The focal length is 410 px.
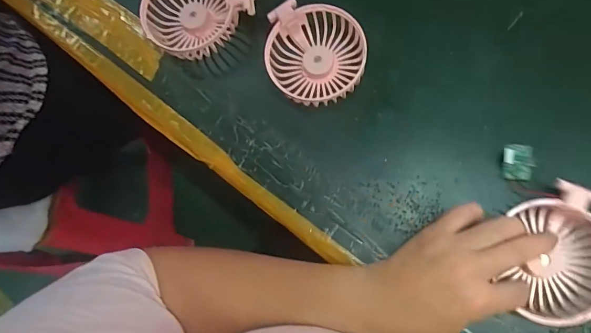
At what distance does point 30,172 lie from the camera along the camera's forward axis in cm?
66.4

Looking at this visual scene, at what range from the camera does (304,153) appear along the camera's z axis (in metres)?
0.377

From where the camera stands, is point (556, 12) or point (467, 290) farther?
point (556, 12)

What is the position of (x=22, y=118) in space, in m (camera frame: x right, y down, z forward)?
(-0.354, -0.062, 0.567)

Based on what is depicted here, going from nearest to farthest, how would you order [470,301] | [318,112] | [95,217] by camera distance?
[470,301]
[318,112]
[95,217]

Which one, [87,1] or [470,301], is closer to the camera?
[470,301]

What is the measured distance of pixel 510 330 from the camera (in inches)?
12.29

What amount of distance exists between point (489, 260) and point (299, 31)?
0.259 m

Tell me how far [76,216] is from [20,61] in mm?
295

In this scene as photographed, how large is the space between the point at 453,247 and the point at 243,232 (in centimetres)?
128.5

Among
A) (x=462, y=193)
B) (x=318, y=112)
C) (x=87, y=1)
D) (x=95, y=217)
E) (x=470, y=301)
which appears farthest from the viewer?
(x=95, y=217)

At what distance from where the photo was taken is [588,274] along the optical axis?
0.983ft

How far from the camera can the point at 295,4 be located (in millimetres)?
375

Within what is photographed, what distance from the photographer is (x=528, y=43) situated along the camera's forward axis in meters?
0.393

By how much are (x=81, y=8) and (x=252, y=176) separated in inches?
10.91

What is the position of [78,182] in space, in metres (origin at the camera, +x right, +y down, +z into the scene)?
(-0.370, 0.027, 0.738)

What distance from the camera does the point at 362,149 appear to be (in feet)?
1.200

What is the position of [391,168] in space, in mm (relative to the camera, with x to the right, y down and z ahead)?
(88, 2, 359)

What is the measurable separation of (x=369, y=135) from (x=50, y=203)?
0.585 metres

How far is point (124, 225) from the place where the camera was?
90.4 centimetres

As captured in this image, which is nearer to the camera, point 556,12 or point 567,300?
point 567,300

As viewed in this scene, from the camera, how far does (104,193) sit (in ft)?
2.668

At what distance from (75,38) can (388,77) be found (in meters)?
0.335
